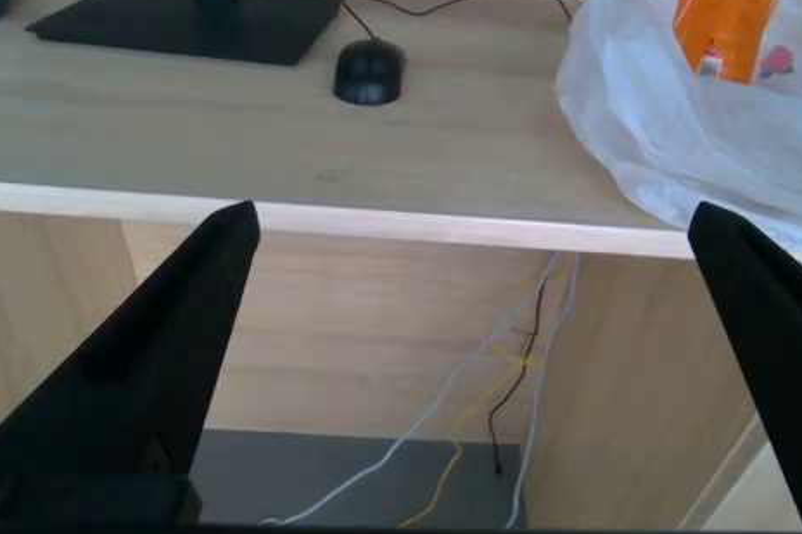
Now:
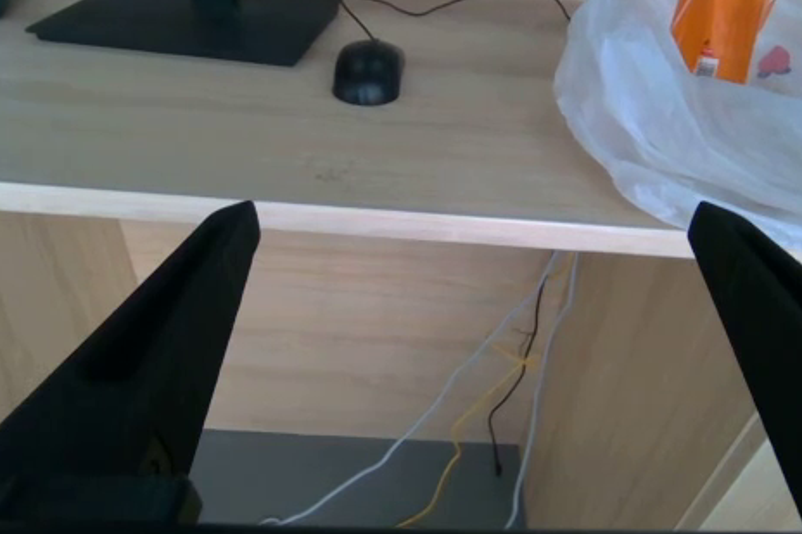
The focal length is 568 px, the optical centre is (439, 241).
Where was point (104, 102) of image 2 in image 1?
[105, 102]
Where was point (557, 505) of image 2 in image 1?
[558, 505]
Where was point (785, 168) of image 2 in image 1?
[790, 169]
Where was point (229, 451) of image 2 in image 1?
[230, 451]
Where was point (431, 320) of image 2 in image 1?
[431, 320]
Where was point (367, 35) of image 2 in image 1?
[368, 34]
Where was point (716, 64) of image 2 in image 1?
[720, 64]
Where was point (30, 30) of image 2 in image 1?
[29, 29]
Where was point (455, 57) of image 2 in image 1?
[456, 57]
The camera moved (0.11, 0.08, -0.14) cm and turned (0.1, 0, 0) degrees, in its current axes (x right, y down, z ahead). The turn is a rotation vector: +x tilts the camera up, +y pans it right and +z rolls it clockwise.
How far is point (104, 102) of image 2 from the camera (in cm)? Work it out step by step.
In image 1: (105, 102)
Lens distortion: small
Without the rotation = (105, 102) rotated by (-0.1, 0, 0) degrees = (105, 103)
Disparity in x = 105 − 104 = 1 px, too small to triangulate
Estimated depth ≈ 38.4 cm
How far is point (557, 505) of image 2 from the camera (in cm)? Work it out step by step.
In image 1: (558, 505)
Lens distortion: small
Without the rotation = (558, 505) rotated by (-0.1, 0, 0) degrees = (558, 506)
Disparity in x = 558 − 557 = 1 px, too small to triangulate
Estimated depth ≈ 93.1 cm
